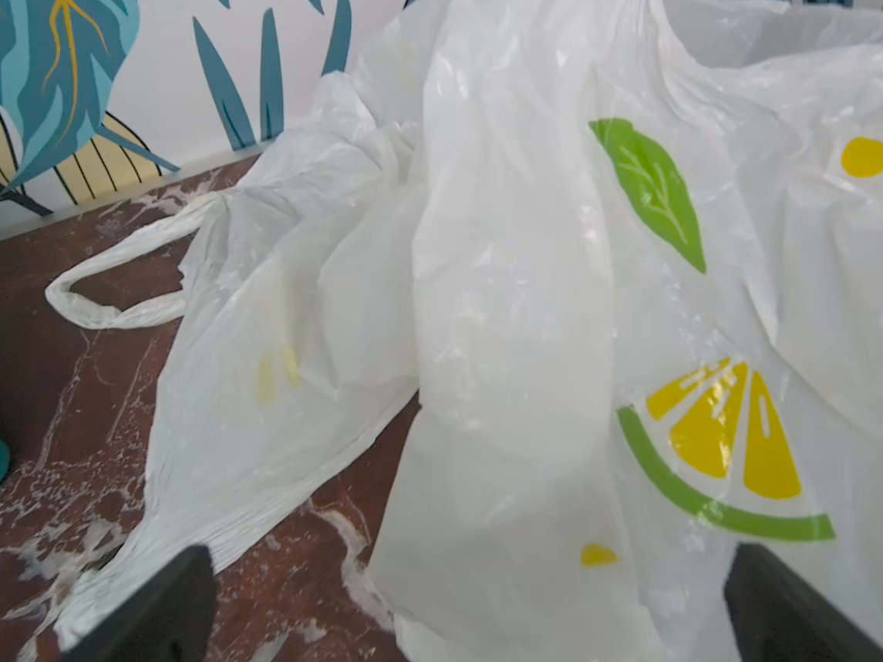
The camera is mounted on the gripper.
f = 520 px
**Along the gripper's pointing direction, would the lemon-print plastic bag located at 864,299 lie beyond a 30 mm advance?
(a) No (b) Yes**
b

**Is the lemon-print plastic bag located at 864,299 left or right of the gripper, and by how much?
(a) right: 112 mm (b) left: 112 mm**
a

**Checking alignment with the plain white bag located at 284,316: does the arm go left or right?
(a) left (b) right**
a

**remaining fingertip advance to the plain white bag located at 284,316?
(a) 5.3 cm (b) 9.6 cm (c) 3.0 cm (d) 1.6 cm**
b

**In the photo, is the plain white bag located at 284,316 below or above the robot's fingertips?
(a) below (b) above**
b

